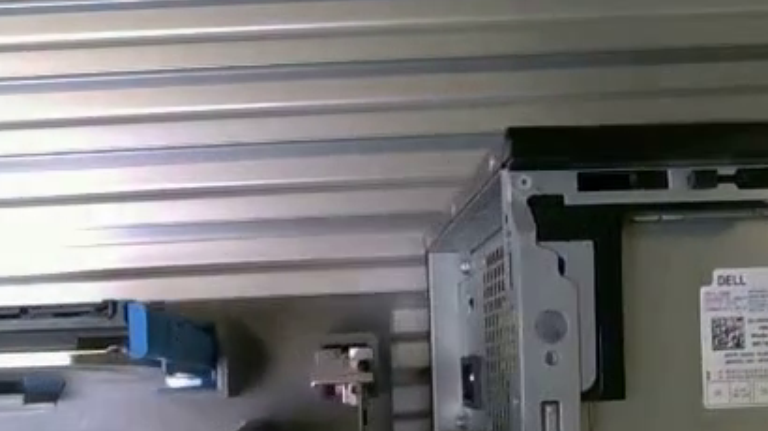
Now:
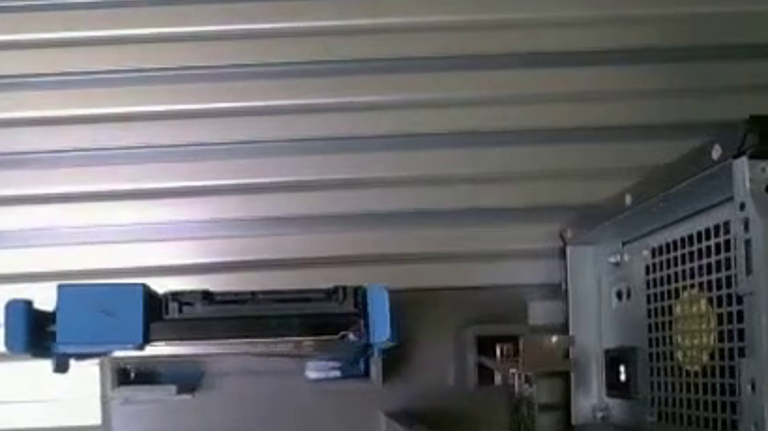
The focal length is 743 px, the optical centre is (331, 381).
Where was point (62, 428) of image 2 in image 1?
out of view
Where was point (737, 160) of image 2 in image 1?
[502, 171]
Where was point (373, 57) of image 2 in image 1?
[236, 66]
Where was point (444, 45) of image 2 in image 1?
[307, 54]
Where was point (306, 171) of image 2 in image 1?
[169, 180]
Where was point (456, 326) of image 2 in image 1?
[317, 335]
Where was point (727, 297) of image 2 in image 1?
hidden
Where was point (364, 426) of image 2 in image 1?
out of view
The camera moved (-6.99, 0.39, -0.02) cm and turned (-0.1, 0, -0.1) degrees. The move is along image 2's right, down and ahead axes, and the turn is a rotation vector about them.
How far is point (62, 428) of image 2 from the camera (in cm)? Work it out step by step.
In image 1: out of view, so can't triangulate
Depth by eye ≈ 37.7 cm
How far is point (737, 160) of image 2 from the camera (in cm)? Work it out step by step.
In image 1: (502, 171)
Lens distortion: small
With the camera's turn undone = (502, 171) rotated by (0.1, 0, 0.1) degrees = (502, 170)
Disparity in x = 502 − 737 = -235 px
Pixels from centre = 502 − 331 = 171 px
Depth = (focal length × move right − pixels from centre × move ahead) ÷ disparity = (743 × (-6.99) − 171 × (-0.02)) ÷ (-235) = (-5193.57 − (-3.42)) ÷ (-235) = -5190.15 ÷ (-235) = 22.1 cm
